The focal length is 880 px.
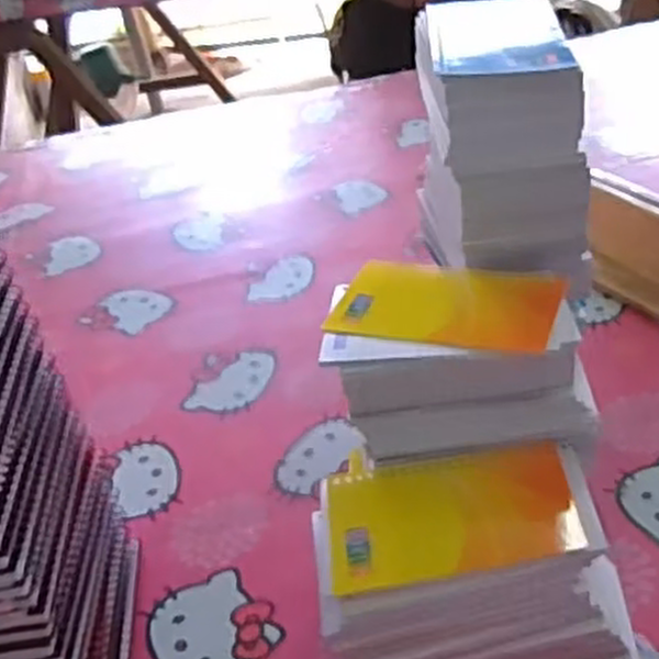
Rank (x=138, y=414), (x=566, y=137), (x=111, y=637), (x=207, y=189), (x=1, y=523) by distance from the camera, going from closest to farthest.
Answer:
1. (x=1, y=523)
2. (x=566, y=137)
3. (x=111, y=637)
4. (x=138, y=414)
5. (x=207, y=189)

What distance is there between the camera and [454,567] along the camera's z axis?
44.4cm

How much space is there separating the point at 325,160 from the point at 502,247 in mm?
580

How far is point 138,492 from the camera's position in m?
0.680

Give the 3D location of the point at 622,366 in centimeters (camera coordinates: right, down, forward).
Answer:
(23.5, 3.0, 68.2)

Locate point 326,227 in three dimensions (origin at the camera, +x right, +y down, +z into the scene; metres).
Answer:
(-0.001, -0.109, 0.942)

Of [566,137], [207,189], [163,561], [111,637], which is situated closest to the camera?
[566,137]

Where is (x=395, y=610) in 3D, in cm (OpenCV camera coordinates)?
(3.4, 13.9, 43.9)

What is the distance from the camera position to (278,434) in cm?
70.1

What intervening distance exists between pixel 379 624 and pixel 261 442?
0.275 m

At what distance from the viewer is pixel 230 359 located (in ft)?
2.605

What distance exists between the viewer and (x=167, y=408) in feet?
2.480

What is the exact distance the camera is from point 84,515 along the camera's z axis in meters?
0.553

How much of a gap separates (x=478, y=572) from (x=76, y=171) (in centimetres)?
93.5

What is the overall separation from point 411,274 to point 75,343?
1.419 ft

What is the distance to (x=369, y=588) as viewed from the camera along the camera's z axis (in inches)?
17.39

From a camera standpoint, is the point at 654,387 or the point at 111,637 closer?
the point at 111,637

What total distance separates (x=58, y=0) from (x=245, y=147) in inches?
45.30

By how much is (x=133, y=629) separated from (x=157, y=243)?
50.7cm

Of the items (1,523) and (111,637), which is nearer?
(1,523)

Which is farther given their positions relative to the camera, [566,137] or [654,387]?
[654,387]

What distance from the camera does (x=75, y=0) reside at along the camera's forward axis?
204.4 cm

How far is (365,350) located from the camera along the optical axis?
1.602 ft
